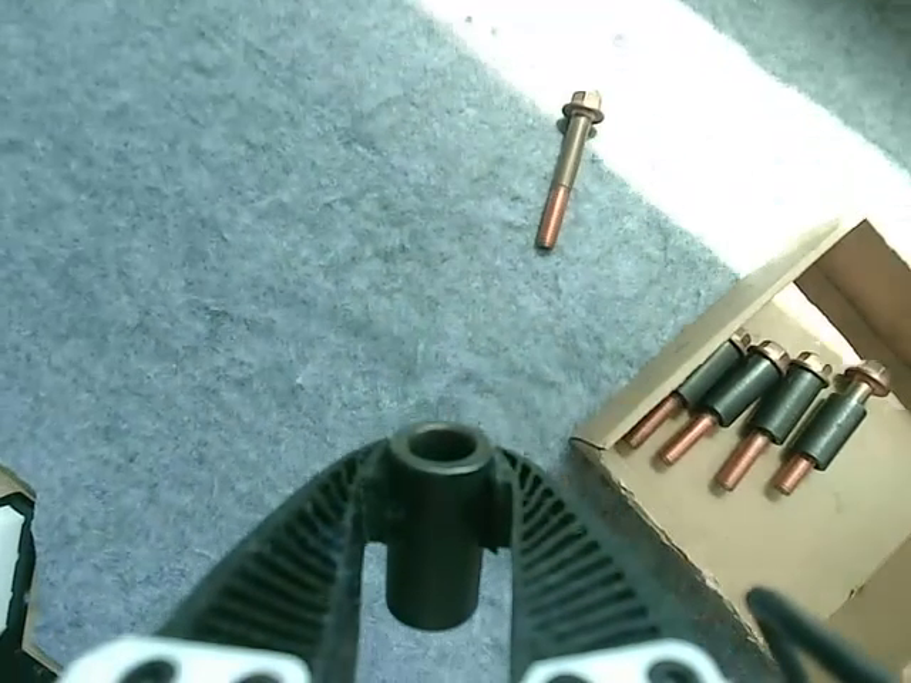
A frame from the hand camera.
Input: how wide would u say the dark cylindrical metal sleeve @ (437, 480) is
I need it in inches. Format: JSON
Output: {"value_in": 0.6}
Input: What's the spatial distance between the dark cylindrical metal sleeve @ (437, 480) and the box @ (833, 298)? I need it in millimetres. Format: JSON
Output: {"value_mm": 277}
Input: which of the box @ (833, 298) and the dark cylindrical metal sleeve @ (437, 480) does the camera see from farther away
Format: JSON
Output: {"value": "box"}
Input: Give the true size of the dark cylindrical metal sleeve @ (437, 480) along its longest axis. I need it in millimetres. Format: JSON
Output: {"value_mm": 39}
